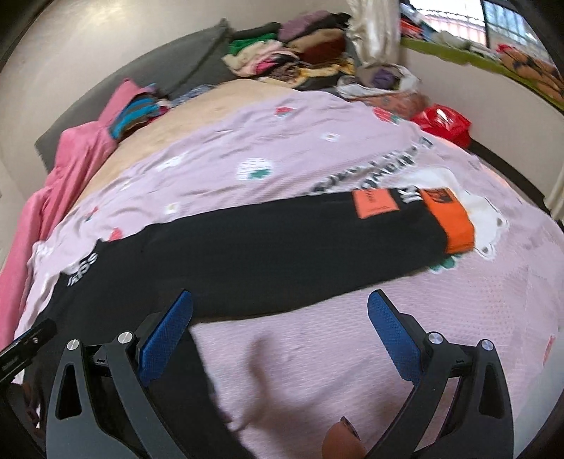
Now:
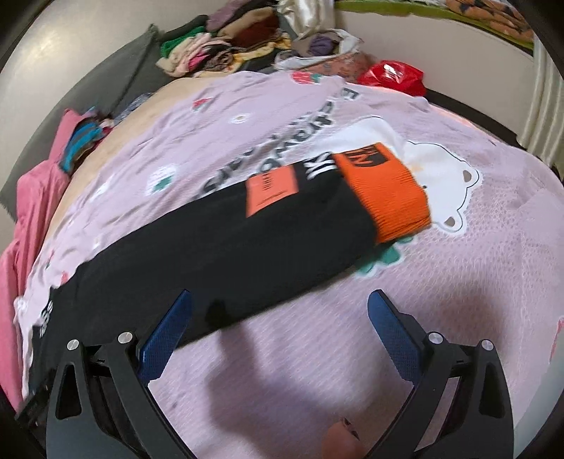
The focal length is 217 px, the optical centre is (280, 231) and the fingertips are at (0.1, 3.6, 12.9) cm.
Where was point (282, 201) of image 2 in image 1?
[385, 214]
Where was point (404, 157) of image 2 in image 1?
[461, 201]
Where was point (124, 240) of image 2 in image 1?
[220, 212]
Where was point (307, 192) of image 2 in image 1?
[403, 211]
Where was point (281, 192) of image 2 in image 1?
[384, 207]
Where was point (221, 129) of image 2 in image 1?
[314, 142]
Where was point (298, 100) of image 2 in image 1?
[381, 135]
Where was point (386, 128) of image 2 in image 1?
[452, 178]
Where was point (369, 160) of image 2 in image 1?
[441, 198]
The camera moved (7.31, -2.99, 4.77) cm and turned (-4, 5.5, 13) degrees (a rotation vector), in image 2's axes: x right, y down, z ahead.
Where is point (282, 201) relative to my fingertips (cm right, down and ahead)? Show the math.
Match in image 1: (385, 214)
Lens distortion: too large to triangulate
Depth by eye ≈ 13.4 cm
Right of the camera = (x - centre x) × depth / focal length = (282 - 280) × 13.4 / 217 = 0.1 cm
Down from the camera = (y - centre y) × depth / focal length = (201 - 231) × 13.4 / 217 = -1.9 cm
Offset = (right, down, depth) - fingertips = (0.1, -1.9, 13.4) - (0.1, 3.6, 12.9) = (0.0, -5.5, 0.5) cm
If I closed now, would that point be between the fingertips? no
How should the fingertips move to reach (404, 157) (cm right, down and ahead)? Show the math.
Match in image 1: (461, 201)
Lens distortion: too large to triangulate
Depth by eye ≈ 14.2 cm
Right of the camera ≈ 9.7 cm
Down from the camera ≈ -5.8 cm
Offset = (right, down, depth) - fingertips = (9.7, -5.8, 14.2) - (0.1, 3.6, 12.9) = (9.6, -9.4, 1.3) cm
If I closed now, would that point be between the fingertips? no
